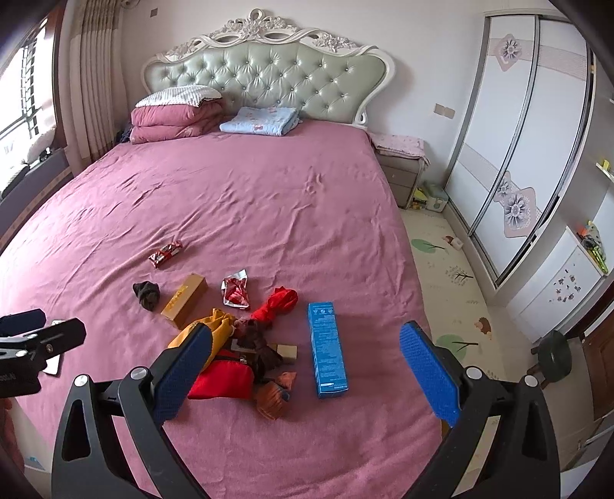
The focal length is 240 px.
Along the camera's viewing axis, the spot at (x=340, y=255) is 0.60 m out.
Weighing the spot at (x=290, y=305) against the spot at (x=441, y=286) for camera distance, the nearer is the spot at (x=290, y=305).
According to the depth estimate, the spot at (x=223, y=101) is 1.46 m from the camera.
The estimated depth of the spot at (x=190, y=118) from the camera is 1.17 m.
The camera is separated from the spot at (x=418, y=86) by 1.36 m.
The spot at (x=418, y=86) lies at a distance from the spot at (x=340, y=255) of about 1.76 m.
